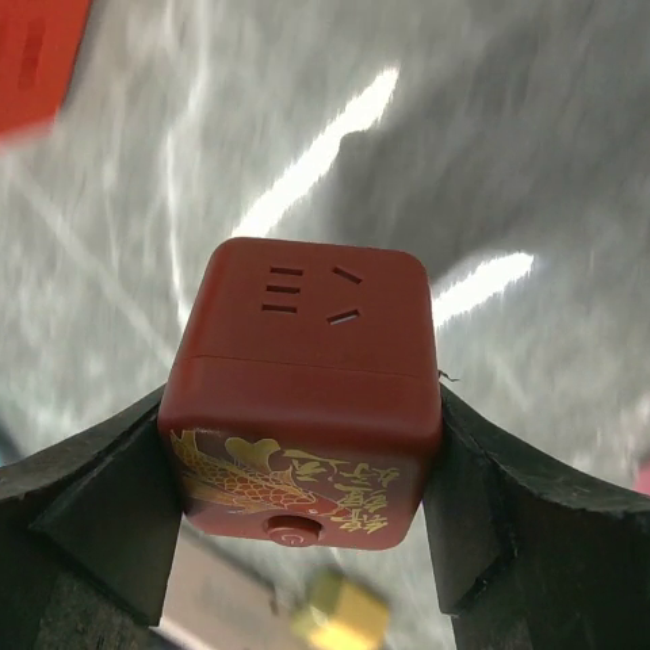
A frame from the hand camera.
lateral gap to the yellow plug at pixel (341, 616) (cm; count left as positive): -1.5
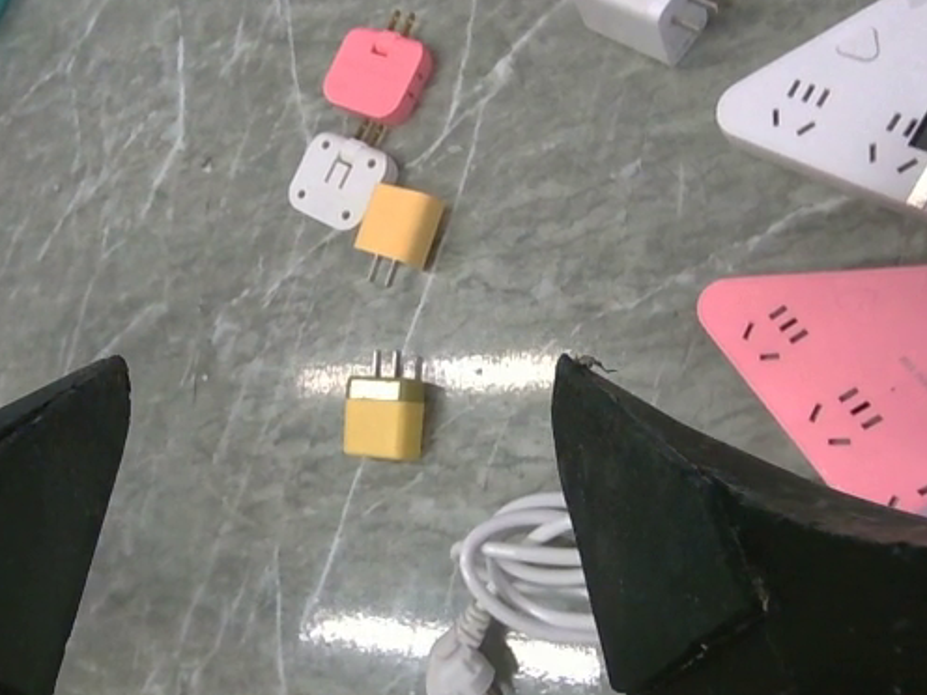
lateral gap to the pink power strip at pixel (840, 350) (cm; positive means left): -19.9
